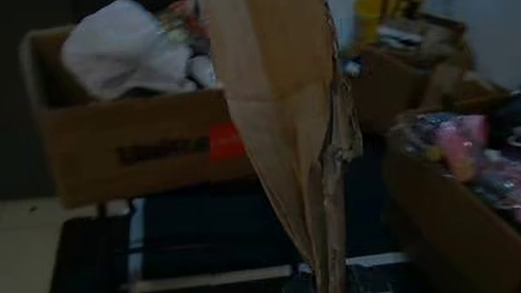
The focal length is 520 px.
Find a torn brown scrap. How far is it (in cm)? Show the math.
Location: (298, 107)
Opposite edges: (257, 176), (360, 146)
Size in the image = sqrt((360 - 257)^2 + (176 - 146)^2) = 107 px
Actual size: about 2.2 cm
Depth = focal length * actual size / size in the image = 520 * 2.2 / 107 = 10.7 cm
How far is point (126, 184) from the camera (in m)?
0.86
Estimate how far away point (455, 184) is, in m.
1.05
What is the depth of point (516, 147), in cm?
112.6
